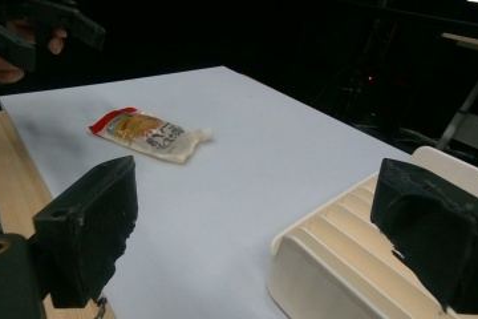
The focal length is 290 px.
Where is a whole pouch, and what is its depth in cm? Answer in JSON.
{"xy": [149, 134], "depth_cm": 41.1}
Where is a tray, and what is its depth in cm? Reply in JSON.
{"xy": [369, 265], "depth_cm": 21.8}
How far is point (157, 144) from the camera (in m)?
0.41
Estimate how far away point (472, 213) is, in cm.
6.1
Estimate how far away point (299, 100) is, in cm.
174.2
